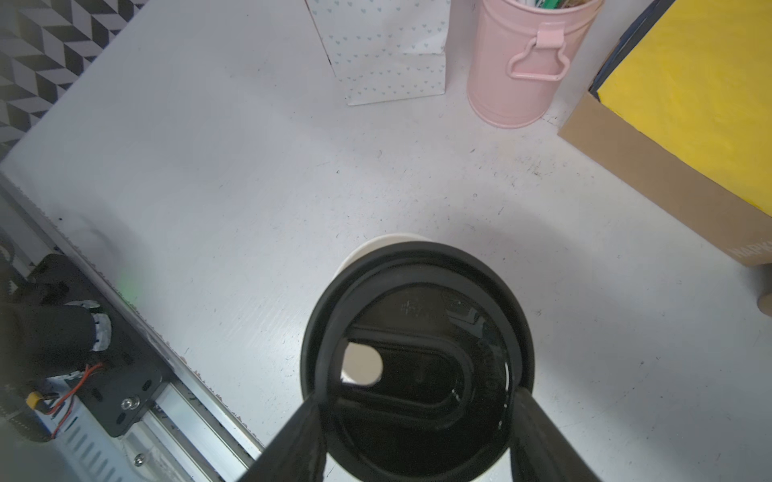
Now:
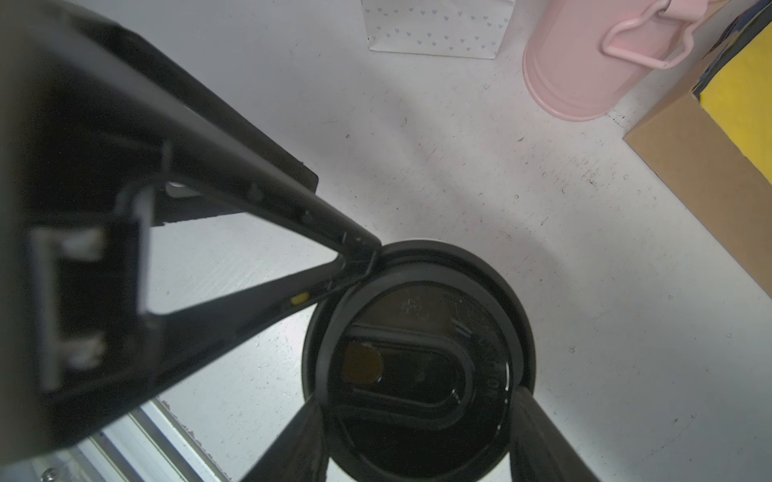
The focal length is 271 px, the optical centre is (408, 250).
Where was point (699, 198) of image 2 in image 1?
[626, 171]
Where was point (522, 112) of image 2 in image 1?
[472, 129]
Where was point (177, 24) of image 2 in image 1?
[209, 113]
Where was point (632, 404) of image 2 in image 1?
[599, 354]
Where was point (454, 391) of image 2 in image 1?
moved
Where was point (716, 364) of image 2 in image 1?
[672, 309]
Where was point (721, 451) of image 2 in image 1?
[690, 387]
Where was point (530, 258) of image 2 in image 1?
[493, 242]
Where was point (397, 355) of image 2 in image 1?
moved
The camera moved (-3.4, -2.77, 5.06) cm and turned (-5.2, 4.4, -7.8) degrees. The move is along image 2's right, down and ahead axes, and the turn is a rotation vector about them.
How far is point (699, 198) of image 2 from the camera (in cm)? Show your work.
Match in image 1: (626, 171)
Lens distortion: small
Corrected for the turn = (626, 171) rotated by (5.2, -4.4, 7.8) degrees = (608, 177)
Shift in x = 608 - 699 = -91 px
Pixels from centre = 608 - 408 = 200 px
Depth = (focal length × move right - pixels from centre × move ahead) / shift = (271 × (-3.4) - 200 × 5.06) / (-91) = (-921.4 - 1012) / (-91) = -1933.4 / (-91) = 21.2 cm
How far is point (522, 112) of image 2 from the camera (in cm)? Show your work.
Match in image 1: (472, 129)
Lens distortion: small
Corrected for the turn = (472, 129) rotated by (5.2, -4.4, 7.8) degrees = (471, 110)
Shift in x = 471 - 522 = -51 px
Pixels from centre = 471 - 408 = 63 px
Depth = (focal length × move right - pixels from centre × move ahead) / shift = (271 × (-3.4) - 63 × 5.06) / (-51) = (-921.4 - 318.78) / (-51) = -1240.18 / (-51) = 24.3 cm
